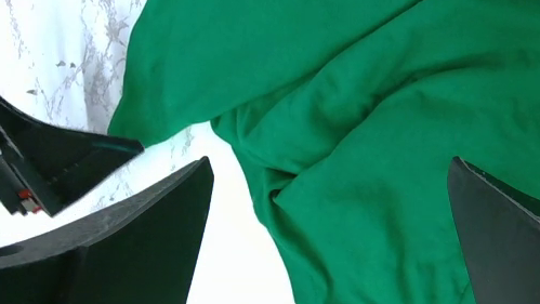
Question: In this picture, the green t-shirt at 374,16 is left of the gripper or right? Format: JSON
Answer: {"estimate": "right"}

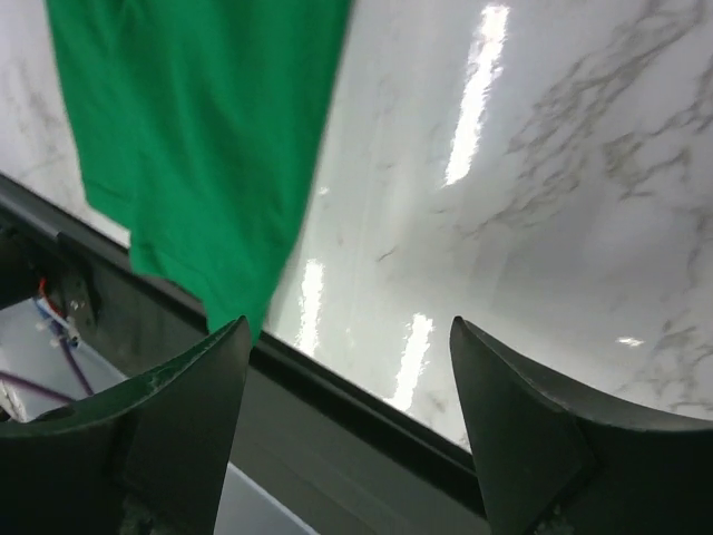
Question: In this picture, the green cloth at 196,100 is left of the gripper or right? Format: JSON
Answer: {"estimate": "left"}

